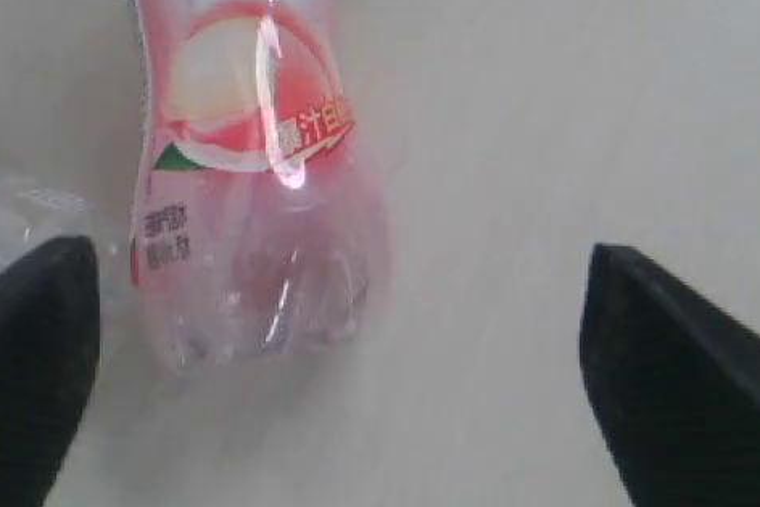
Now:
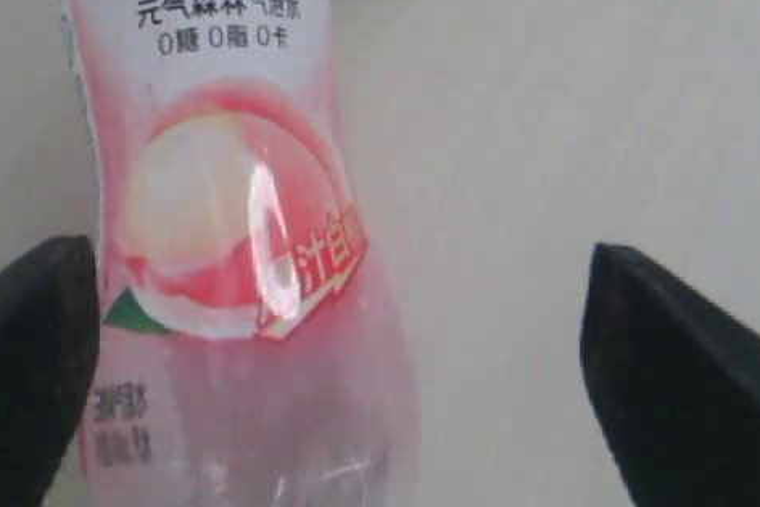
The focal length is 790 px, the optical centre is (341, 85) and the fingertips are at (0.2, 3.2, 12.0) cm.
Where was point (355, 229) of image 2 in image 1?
[344, 110]
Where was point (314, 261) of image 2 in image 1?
[312, 125]
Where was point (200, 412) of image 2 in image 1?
[226, 222]
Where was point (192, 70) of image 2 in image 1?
out of view
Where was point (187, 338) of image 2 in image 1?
[217, 172]
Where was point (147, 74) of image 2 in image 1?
out of view
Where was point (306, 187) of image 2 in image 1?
[307, 76]
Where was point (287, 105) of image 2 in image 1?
[295, 16]
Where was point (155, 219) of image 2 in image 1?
[192, 93]
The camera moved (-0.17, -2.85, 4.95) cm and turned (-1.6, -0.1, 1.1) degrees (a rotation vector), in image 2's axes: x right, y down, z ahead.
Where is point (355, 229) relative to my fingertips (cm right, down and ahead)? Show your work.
In image 1: (344, 110)
Lens distortion: small
Corrected for the turn = (344, 110) rotated by (1.6, 0.1, -1.1) degrees = (346, 88)
Parallax in y = 88 - 229 = -141 px
Pixels from centre = 88 - 85 = 3 px
Depth = (focal length * move down - pixels from centre * move ahead) / parallax = (790 * (-2.85) - 3 * 4.95) / (-141) = (-2251.5 - 14.85) / (-141) = -2266.35 / (-141) = 16.1 cm
Right of the camera = (x - centre x) * depth / focal length = (355 - 341) * 16.1 / 790 = 0.3 cm
Down from the camera = (y - centre y) * depth / focal length = (229 - 85) * 16.1 / 790 = 2.9 cm
From the fingertips = (right, down, depth) - fingertips = (0.3, 2.9, 16.1) - (0.2, 3.2, 12.0) = (0.1, -0.3, 4.1) cm
Is that point where the fingertips would close? no
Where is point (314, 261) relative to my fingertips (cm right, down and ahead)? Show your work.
In image 1: (312, 125)
Lens distortion: small
Corrected for the turn = (312, 125) rotated by (1.6, 0.1, -1.1) degrees = (314, 103)
Parallax in y = 103 - 261 = -158 px
Pixels from centre = 103 - 85 = 18 px
Depth = (focal length * move down - pixels from centre * move ahead) / parallax = (790 * (-2.85) - 18 * 4.95) / (-158) = (-2251.5 - 89.1) / (-158) = -2340.6 / (-158) = 14.8 cm
Right of the camera = (x - centre x) * depth / focal length = (314 - 341) * 14.8 / 790 = -0.5 cm
Down from the camera = (y - centre y) * depth / focal length = (261 - 85) * 14.8 / 790 = 3.3 cm
From the fingertips = (right, down, depth) - fingertips = (-0.5, 3.3, 14.8) - (0.2, 3.2, 12.0) = (-0.7, 0.1, 2.8) cm
Is that point where the fingertips would close? no
